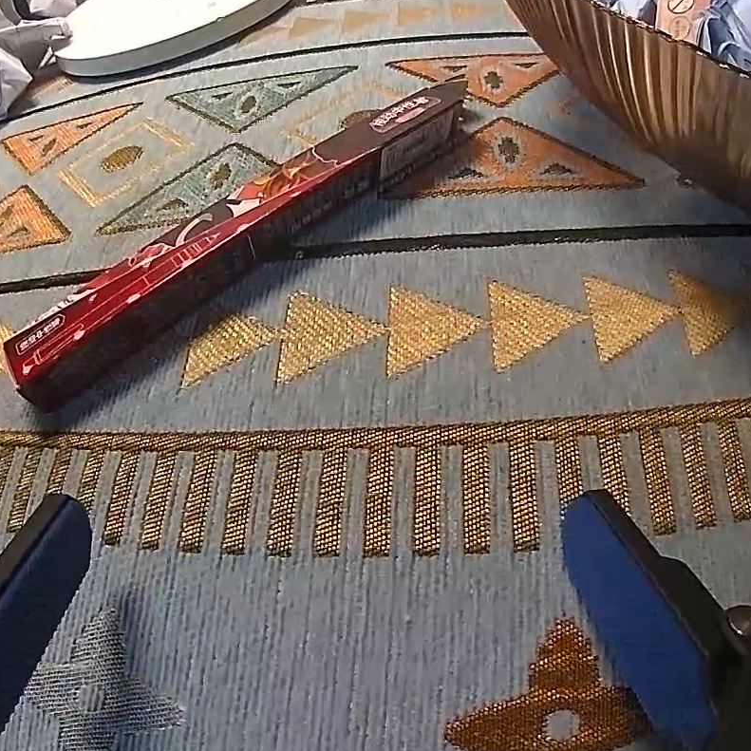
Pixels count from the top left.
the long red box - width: 2.1 cm
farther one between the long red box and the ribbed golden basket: The long red box
